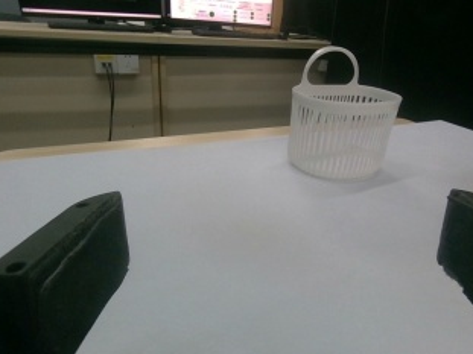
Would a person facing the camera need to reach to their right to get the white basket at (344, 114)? no
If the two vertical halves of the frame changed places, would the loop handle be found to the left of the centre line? yes
